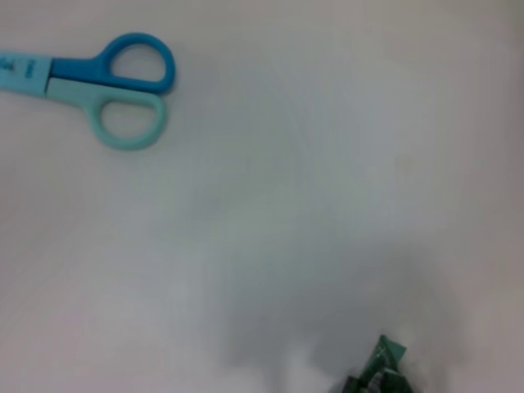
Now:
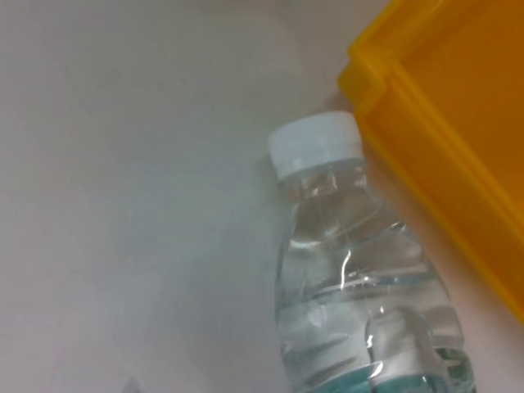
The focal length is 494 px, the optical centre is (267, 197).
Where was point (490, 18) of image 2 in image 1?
out of view
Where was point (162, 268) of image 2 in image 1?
out of view
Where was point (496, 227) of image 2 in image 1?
out of view
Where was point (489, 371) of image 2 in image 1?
out of view
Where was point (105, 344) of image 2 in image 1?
out of view
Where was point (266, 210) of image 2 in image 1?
out of view
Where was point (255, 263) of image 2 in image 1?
out of view
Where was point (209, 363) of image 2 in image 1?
out of view
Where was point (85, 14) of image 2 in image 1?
[476, 210]
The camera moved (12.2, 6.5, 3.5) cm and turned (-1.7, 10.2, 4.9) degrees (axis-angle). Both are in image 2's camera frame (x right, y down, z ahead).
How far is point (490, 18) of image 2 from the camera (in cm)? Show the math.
Same point in image 1: out of view, so can't triangulate
Depth by eye ≈ 22.1 cm
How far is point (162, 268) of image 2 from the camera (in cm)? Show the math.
Same point in image 1: out of view, so can't triangulate
Depth by eye ≈ 18.8 cm
